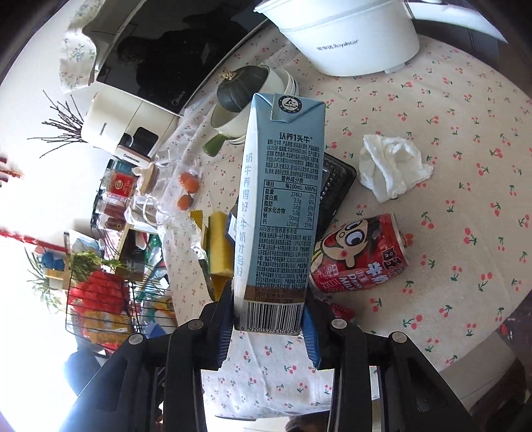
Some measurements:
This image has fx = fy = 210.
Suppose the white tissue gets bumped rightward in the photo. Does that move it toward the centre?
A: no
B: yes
A
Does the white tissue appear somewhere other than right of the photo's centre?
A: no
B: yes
A
